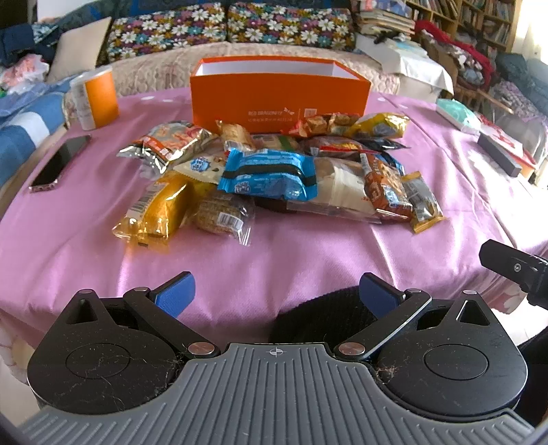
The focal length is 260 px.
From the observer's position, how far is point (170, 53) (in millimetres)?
983

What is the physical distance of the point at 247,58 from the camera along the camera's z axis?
0.449m

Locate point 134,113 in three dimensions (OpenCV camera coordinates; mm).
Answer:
(-316, -221, 460)

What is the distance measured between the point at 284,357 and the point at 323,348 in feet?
0.036

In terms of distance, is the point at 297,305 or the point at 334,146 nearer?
the point at 297,305

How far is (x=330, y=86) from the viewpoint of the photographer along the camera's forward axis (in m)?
0.359

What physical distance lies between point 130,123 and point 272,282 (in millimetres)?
436

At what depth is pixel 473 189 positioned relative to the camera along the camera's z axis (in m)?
0.355

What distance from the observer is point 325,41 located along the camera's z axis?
121.2cm

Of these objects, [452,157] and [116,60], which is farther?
[116,60]

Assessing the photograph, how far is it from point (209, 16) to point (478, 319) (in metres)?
1.637

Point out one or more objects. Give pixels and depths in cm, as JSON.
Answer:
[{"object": "pink tablecloth", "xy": [308, 253], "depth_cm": 24.1}]

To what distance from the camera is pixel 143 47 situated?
3.379ft

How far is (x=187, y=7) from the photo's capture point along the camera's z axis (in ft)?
3.485

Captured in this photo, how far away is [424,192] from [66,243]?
44.1 centimetres

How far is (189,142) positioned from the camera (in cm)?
32.2

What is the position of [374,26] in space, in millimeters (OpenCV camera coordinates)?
(558, -1110, 1120)

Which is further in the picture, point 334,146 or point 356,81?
point 356,81
